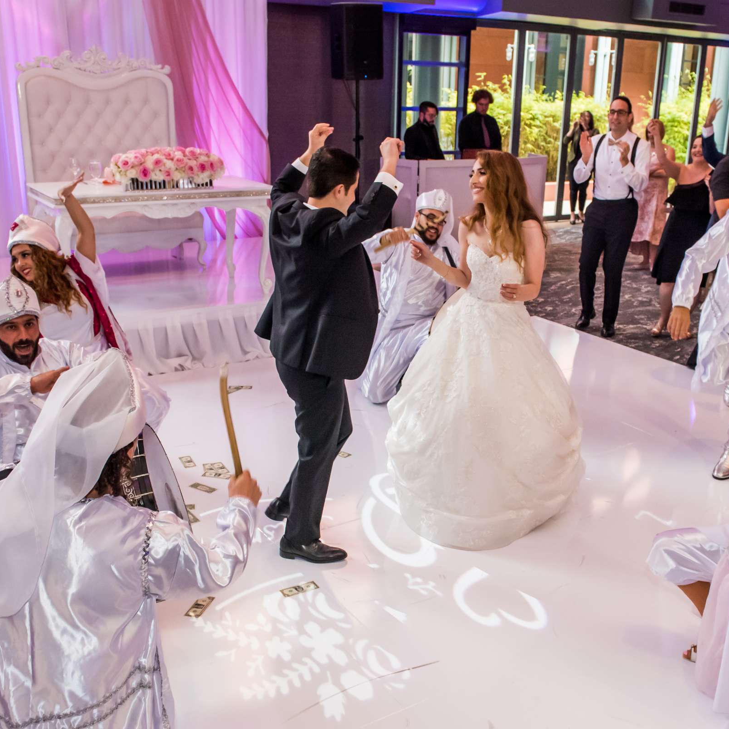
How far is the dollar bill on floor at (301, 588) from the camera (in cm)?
282.4
